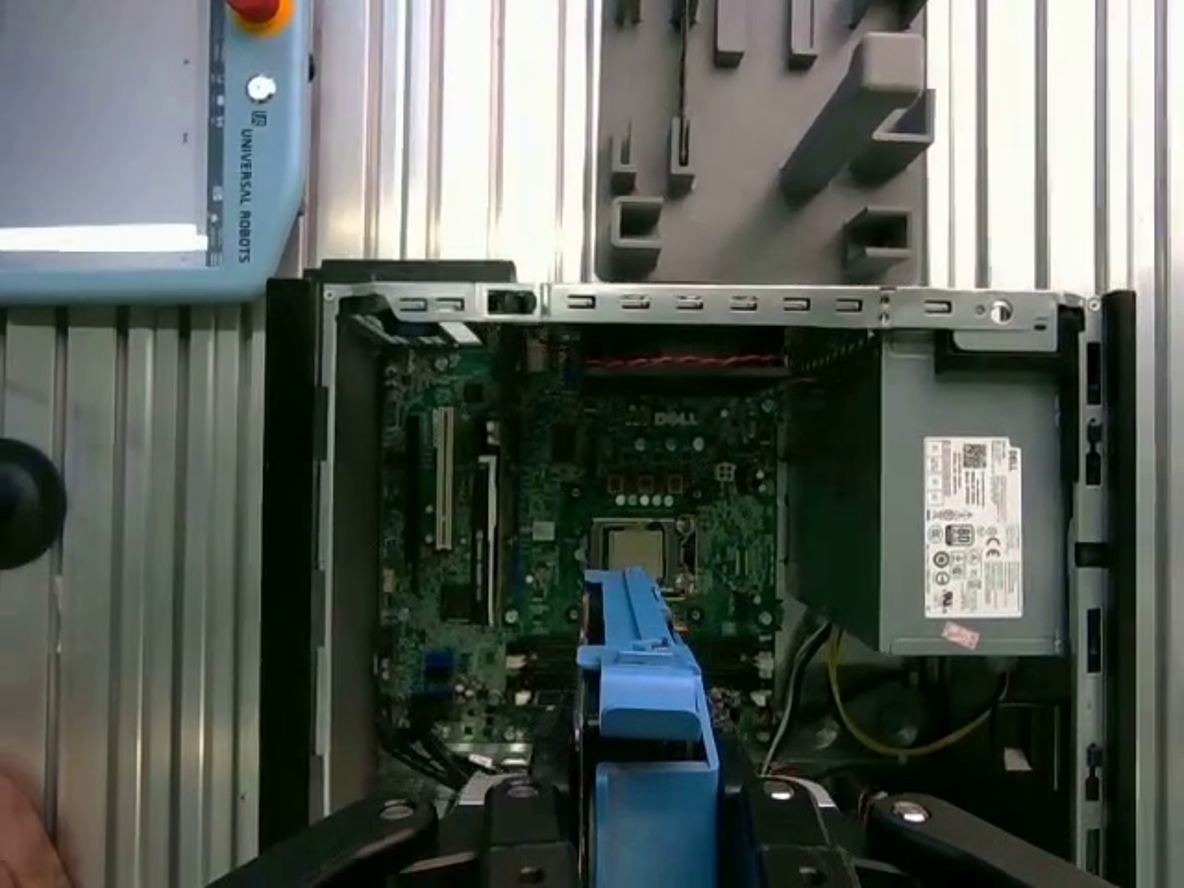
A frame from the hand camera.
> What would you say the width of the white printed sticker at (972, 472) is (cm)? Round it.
Roughly 4 centimeters.
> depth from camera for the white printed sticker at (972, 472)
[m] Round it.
I'd estimate 0.31 meters.
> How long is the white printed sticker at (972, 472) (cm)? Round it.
Approximately 8 centimeters.
